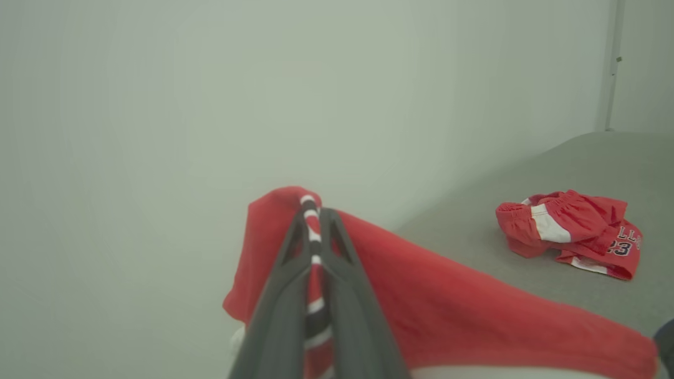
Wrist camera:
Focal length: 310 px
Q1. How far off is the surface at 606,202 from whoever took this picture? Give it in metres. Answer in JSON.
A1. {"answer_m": 0.450}

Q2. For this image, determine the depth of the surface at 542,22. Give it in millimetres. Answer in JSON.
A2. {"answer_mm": 1026}

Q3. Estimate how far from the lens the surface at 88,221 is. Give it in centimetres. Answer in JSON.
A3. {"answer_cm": 44.9}

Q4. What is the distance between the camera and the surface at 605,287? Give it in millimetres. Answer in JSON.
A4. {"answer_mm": 395}

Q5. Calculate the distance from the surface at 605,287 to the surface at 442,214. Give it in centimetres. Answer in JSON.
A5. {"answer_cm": 30.9}

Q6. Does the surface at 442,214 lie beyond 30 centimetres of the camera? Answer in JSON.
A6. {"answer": true}

